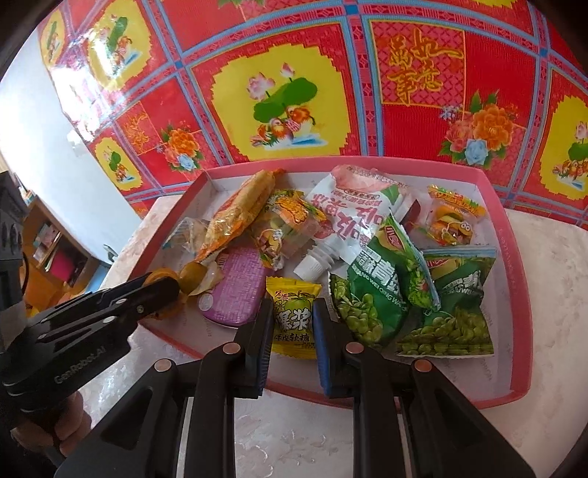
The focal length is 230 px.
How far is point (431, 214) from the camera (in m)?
0.138
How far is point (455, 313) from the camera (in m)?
0.083
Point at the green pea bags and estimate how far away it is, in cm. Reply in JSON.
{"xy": [378, 291], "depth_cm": 10.0}
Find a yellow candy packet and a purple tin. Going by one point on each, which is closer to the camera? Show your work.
Yellow candy packet: at (291, 315), depth ≈ 11.4 cm
Purple tin: at (235, 286), depth ≈ 14.1 cm
Depths: 11.4 < 14.1
Answer: yellow candy packet
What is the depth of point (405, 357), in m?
0.102
